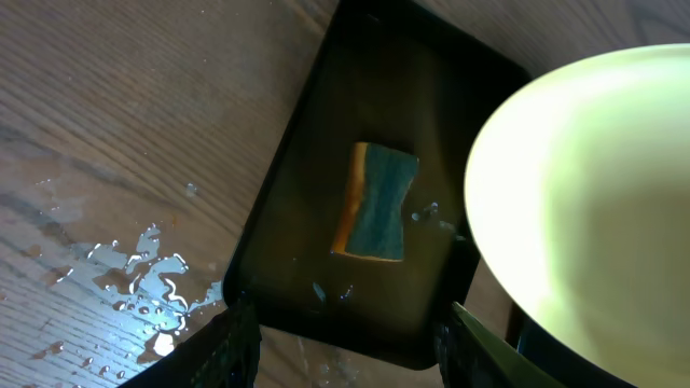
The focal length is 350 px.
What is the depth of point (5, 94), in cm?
23.7
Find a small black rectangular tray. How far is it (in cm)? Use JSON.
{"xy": [408, 85], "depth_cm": 31.2}
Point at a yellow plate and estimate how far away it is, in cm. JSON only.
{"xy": [578, 177], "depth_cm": 19.0}
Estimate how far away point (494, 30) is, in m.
0.340
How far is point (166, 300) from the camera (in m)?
0.266
